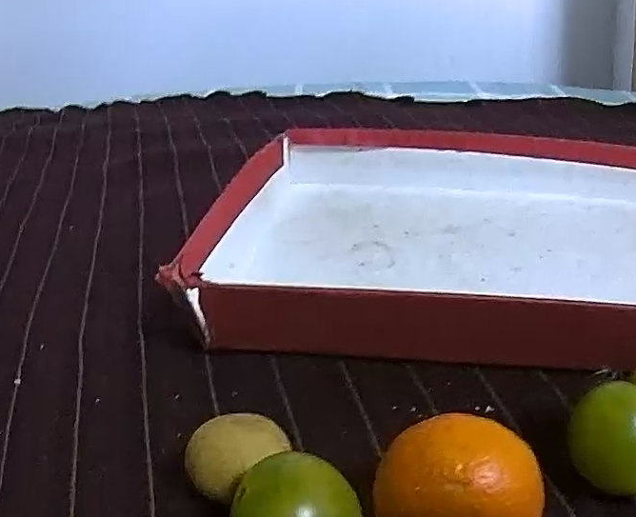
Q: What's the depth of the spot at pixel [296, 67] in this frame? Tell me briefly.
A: 97.9 cm.
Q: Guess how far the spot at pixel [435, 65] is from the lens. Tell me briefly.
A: Depth: 95.9 cm.
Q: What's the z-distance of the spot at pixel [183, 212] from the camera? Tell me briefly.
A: I'd estimate 41.1 cm.
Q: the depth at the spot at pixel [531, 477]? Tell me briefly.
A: I'd estimate 16.9 cm.
